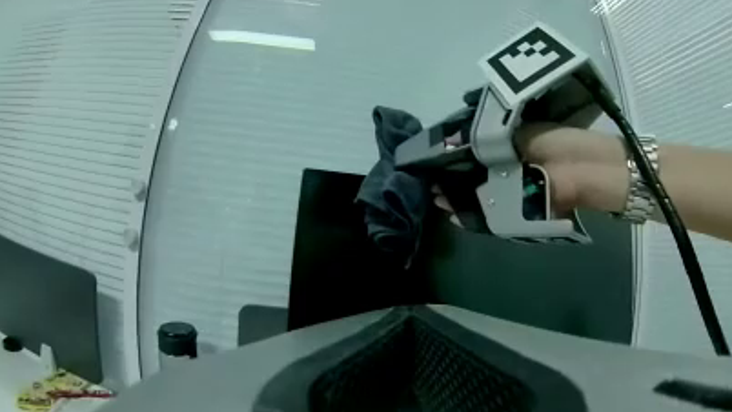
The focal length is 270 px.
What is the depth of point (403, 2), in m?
0.649
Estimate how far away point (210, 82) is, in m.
0.502
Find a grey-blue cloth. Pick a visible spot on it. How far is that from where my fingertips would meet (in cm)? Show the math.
Where the fingertips would meet: pixel (420, 300), depth ≈ 11.0 cm
Grey-blue cloth: pixel (394, 199), depth ≈ 25.8 cm
Ahead = object depth − fingertip depth = 25.8 − 11.0 = 14.8 cm
Right of the fingertips ≈ -1.5 cm
Down from the fingertips ≈ -2.9 cm
Total distance = √(ahead² + right² + down²) = √(14.8² + (-1.5)² + (-2.9)²) = 15.2 cm
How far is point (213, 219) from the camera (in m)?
0.465
